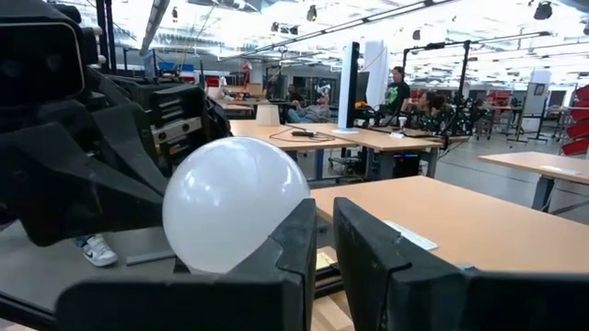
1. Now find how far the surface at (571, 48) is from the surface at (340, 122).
Approximately 399.0 cm.
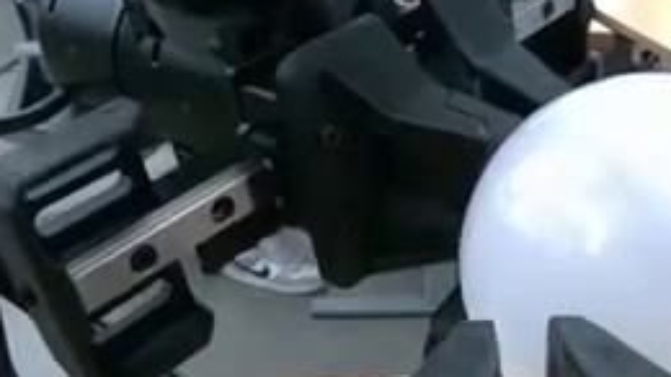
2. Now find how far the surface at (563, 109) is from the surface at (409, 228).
Approximately 5.7 cm.
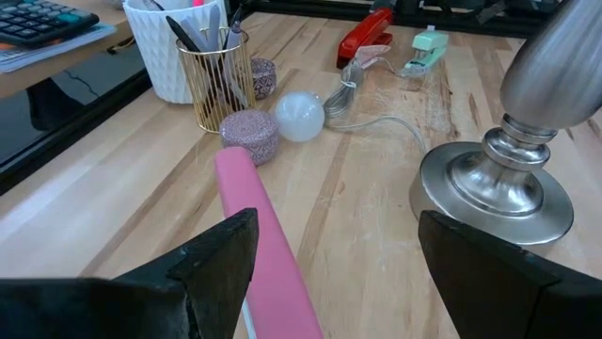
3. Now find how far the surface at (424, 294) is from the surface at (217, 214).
Approximately 19.3 cm.
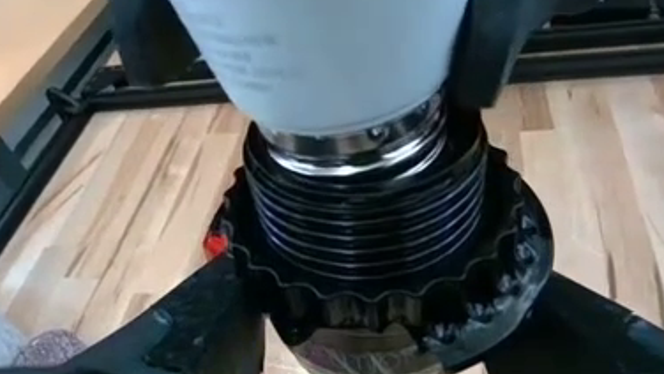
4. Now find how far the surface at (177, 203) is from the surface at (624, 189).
Approximately 43.0 cm.
